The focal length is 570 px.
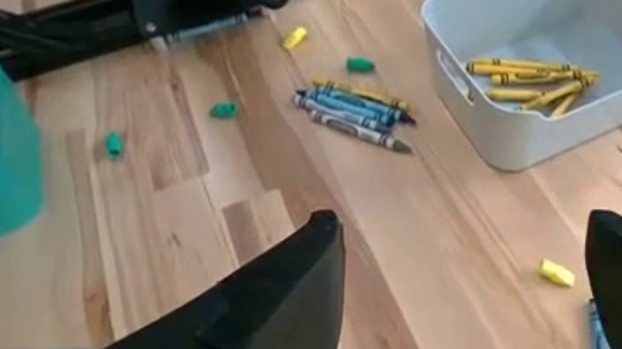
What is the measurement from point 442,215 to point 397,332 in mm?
92

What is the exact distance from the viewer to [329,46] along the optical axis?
1.746ft

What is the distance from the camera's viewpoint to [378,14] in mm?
545

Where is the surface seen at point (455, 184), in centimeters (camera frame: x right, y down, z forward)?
(11.0, 0.7, 42.1)

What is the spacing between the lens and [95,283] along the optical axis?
0.432m

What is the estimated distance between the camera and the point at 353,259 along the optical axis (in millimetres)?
403

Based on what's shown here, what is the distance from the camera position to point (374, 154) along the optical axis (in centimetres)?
45.1

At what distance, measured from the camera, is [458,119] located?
0.442m

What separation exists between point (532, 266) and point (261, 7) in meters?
0.363

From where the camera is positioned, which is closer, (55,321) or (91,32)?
(55,321)

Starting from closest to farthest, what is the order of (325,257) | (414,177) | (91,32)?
(325,257) < (414,177) < (91,32)

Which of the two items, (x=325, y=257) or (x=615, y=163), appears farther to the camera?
(x=615, y=163)

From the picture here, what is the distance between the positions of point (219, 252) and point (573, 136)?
274 mm

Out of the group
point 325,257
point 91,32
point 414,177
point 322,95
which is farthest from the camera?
point 91,32

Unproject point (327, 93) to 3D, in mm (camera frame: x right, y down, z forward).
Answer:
(16, -70, 486)

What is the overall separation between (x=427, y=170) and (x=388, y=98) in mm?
80

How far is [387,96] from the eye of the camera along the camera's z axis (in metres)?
0.483

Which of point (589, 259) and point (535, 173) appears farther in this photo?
point (535, 173)

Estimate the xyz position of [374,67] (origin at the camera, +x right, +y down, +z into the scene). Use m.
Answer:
(0.058, -0.097, 0.504)

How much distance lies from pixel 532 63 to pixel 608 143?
0.316 ft

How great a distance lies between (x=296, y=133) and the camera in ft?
1.566

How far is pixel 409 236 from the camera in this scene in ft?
1.325

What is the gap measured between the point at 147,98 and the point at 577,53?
1.263ft
